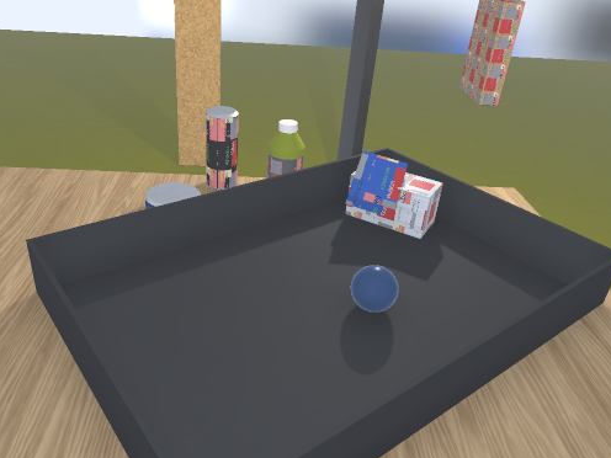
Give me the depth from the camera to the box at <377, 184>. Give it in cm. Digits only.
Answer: 80.8
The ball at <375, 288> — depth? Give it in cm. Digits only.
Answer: 62.6
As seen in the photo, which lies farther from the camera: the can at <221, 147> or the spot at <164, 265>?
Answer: can at <221, 147>
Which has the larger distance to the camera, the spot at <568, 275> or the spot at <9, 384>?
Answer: spot at <568, 275>
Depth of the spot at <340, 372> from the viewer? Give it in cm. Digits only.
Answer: 56.7
